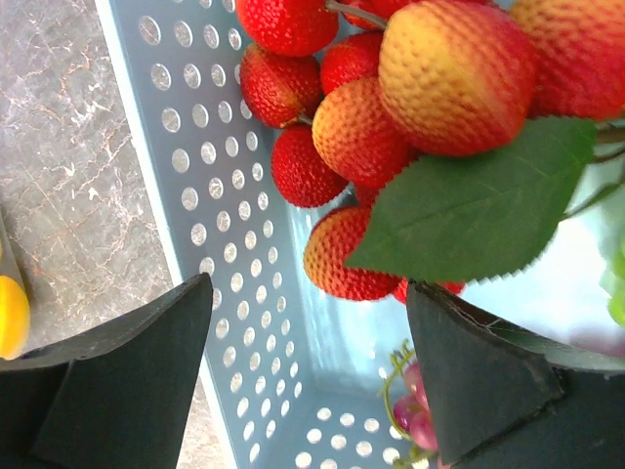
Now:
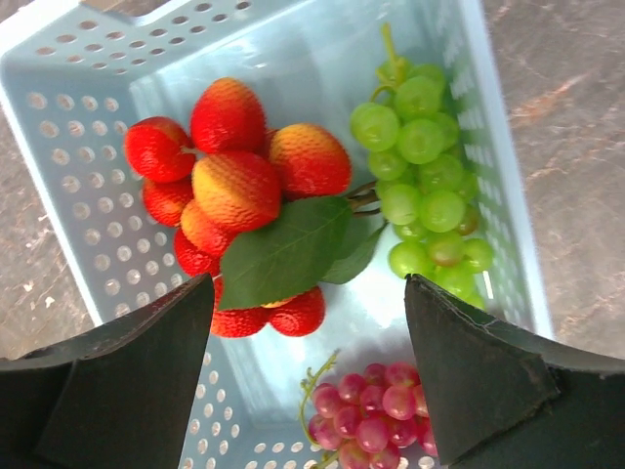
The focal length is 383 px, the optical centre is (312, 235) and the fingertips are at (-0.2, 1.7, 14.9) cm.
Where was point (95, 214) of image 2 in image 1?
[178, 87]
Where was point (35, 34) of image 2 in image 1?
out of view
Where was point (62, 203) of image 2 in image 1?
[137, 66]
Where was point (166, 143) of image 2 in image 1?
out of view
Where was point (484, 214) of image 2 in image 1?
out of view
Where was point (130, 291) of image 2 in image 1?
[209, 208]
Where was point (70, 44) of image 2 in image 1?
out of view
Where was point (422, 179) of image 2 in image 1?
out of view
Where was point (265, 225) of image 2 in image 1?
[490, 150]
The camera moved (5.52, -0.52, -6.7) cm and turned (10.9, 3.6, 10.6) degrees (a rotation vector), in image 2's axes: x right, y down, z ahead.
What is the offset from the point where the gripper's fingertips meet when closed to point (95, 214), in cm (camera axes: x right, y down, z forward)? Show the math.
Same point in image 1: (178, 87)
Lens distortion: small
With the camera's turn undone = (178, 87) rotated by (-10.9, -3.6, -10.6) degrees = (139, 191)
Parallax in x = 139 − 95 = 44 px
Pixels from centre = 139 − 312 = -173 px
Depth = (focal length × move right − pixels from centre × move ahead) ÷ parallax = (383 × 5.52 − (-173) × (-6.7)) ÷ 44 = (2114.16 − 1159.1) ÷ 44 = 955.06 ÷ 44 = 21.7 cm
Right of the camera ≈ -12.5 cm
Down from the camera ≈ -1.2 cm
Offset = (right, down, depth) − fingertips = (-12.5, -1.2, 21.7) − (-0.2, 1.7, 14.9) = (-12.3, -2.9, 6.8) cm
Would closing now pinch that exact spot? no
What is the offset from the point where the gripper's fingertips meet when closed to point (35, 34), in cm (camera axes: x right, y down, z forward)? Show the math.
Same point in image 1: out of view, so can't triangulate
Estimated depth ≈ 16.7 cm
Right of the camera ≈ -12.2 cm
Down from the camera ≈ -8.9 cm
Offset = (right, down, depth) − fingertips = (-12.2, -8.9, 16.7) − (-0.2, 1.7, 14.9) = (-12.0, -10.6, 1.8) cm
Would closing now pinch that exact spot? no
